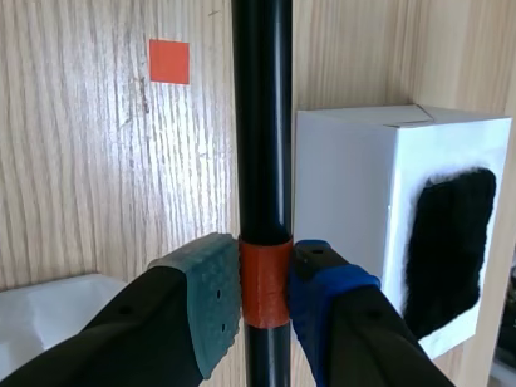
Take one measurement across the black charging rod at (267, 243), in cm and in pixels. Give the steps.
Physical size ≈ 1.1 cm
Opposite edges: (240, 243), (290, 243)
Size in the image = 290 - 240 = 50 px
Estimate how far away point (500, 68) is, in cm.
40.8
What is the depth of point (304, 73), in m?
0.28
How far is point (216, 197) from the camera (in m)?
0.27
